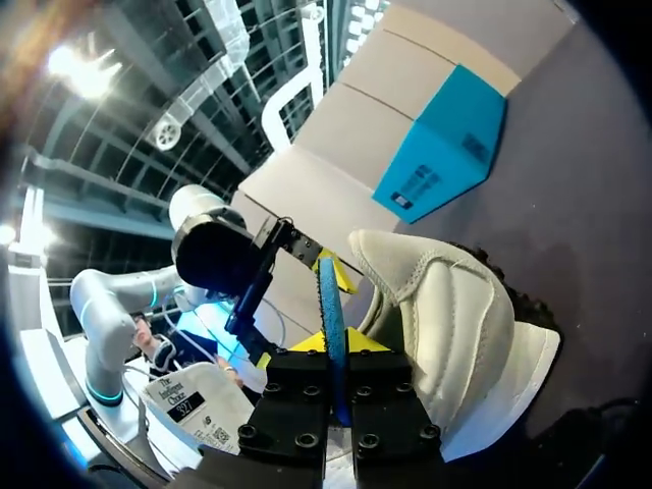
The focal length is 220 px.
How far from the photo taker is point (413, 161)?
34.9 cm

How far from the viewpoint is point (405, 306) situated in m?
0.083

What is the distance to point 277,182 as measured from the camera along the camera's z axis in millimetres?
1663

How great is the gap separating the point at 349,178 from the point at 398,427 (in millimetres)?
1943

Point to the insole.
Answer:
(329, 295)

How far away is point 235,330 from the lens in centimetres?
19.6

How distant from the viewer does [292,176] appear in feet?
5.638

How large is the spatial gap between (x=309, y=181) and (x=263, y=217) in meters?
0.489

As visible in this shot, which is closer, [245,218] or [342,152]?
[245,218]

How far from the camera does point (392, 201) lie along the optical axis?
546mm

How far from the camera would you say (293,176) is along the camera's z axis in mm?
1721

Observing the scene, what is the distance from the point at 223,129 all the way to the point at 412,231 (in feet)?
18.124

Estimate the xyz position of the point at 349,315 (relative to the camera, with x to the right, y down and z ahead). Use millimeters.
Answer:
(29, 191, 616)

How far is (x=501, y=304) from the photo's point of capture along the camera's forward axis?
75 millimetres

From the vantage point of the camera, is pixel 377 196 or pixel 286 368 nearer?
pixel 286 368

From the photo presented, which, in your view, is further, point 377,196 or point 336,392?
point 377,196

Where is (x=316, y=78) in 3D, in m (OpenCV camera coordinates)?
(-0.614, -4.440, 4.218)

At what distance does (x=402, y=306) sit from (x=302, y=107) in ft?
21.786
